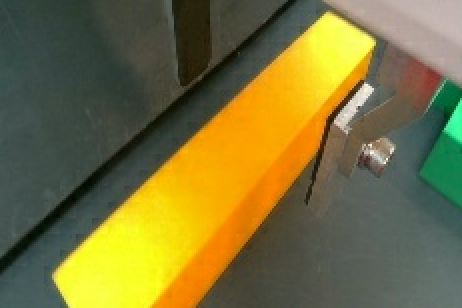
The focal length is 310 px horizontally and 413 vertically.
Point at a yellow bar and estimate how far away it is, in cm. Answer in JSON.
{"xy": [133, 283], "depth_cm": 12.2}
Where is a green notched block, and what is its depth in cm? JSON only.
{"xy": [459, 165], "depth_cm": 17.2}
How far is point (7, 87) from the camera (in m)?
0.156
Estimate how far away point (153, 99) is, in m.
0.200
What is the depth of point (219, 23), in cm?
22.7
